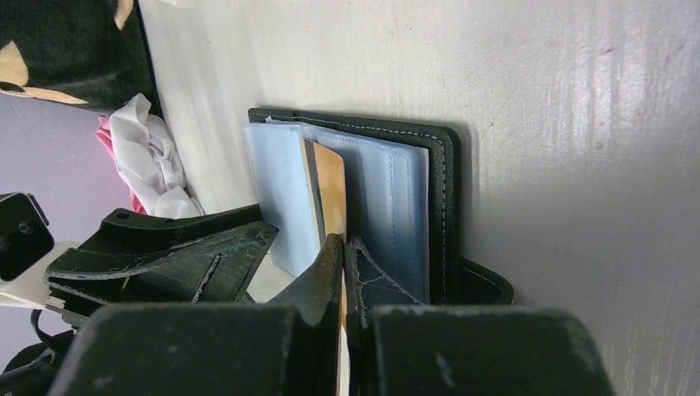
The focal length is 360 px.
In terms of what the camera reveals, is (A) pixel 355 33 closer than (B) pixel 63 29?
Yes

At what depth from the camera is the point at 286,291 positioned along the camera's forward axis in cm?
8.5

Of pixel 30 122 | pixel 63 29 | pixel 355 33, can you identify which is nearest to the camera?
pixel 355 33

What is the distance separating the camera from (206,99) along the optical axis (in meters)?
0.318

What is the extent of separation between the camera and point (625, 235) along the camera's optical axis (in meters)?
0.071

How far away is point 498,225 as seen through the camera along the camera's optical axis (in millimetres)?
97

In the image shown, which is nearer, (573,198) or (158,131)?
(573,198)

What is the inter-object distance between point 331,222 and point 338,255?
0.151ft

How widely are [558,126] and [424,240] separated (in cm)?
5.4

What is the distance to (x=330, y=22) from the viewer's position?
131mm

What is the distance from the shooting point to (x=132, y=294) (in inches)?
8.15

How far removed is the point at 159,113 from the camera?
0.584 meters

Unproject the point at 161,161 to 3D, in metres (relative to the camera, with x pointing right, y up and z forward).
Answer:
(-0.300, 0.061, 0.571)

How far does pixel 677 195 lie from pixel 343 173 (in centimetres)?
9.7

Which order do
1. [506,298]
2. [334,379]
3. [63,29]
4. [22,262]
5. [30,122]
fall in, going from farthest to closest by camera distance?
[30,122] → [63,29] → [22,262] → [506,298] → [334,379]

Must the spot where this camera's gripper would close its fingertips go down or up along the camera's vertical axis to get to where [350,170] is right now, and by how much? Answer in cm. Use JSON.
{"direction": "up", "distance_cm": 2.8}

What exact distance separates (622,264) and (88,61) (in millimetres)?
626

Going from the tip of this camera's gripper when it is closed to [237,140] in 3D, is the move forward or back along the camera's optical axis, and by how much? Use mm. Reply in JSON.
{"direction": "forward", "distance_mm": 128}

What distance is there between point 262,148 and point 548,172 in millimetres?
161

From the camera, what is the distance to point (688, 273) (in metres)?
0.065

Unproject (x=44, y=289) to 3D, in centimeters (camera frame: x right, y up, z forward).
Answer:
(-18.2, -5.4, 21.2)

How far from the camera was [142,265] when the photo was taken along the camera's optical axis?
20.4 centimetres

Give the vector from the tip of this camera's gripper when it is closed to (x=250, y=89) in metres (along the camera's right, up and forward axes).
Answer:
(-0.059, 0.085, 0.070)

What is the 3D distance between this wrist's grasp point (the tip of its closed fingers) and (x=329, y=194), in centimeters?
2.1

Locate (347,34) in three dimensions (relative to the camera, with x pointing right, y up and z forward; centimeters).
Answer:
(0.0, 5.8, 12.5)
